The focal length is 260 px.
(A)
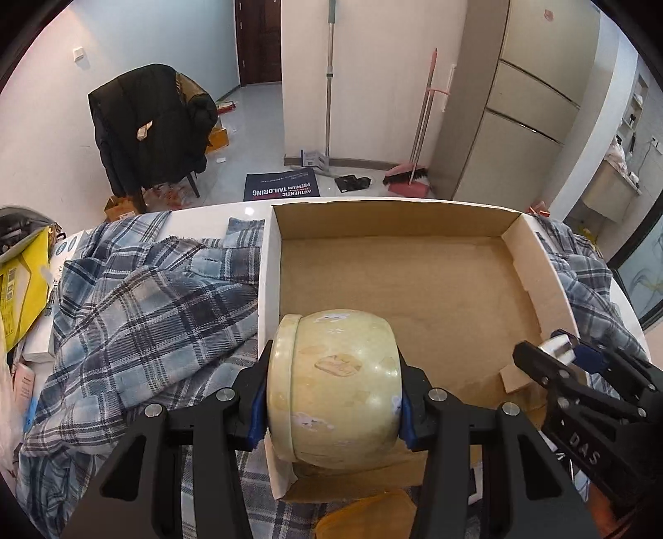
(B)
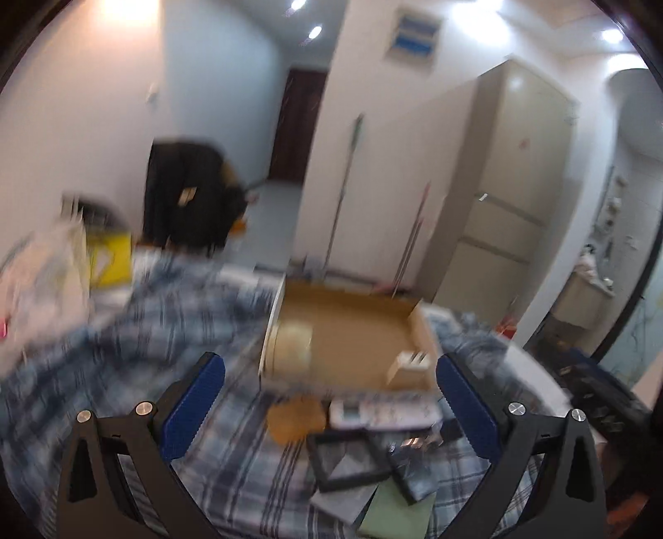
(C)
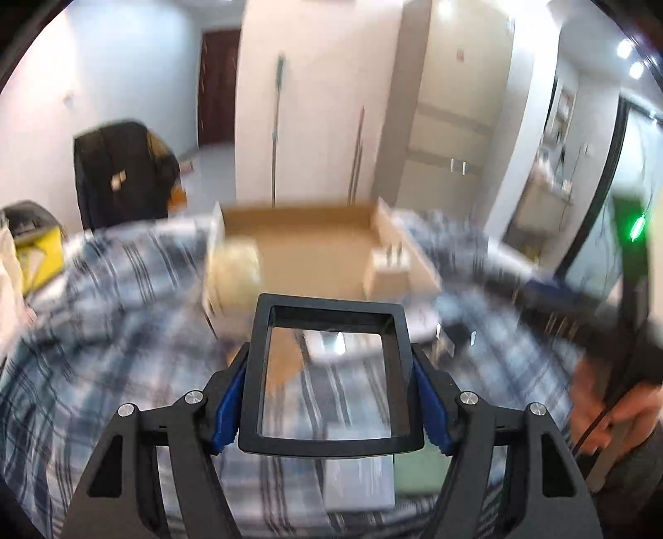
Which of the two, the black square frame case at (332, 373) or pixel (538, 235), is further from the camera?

pixel (538, 235)

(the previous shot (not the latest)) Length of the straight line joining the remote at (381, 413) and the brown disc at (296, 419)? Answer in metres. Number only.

0.102

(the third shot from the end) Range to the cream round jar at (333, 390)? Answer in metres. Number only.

0.073

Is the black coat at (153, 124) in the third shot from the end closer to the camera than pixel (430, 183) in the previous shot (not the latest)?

yes

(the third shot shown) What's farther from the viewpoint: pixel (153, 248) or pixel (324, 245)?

pixel (324, 245)

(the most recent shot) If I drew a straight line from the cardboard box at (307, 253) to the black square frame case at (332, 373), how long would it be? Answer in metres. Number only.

0.169

